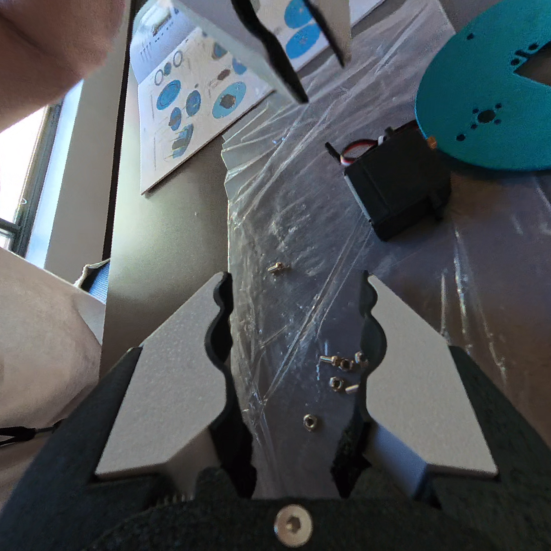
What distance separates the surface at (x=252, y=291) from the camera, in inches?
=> 8.2 in
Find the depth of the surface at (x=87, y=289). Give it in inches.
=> 23.2 in
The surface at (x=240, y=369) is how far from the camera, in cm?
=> 18.7 cm
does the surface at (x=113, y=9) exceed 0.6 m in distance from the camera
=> Nope
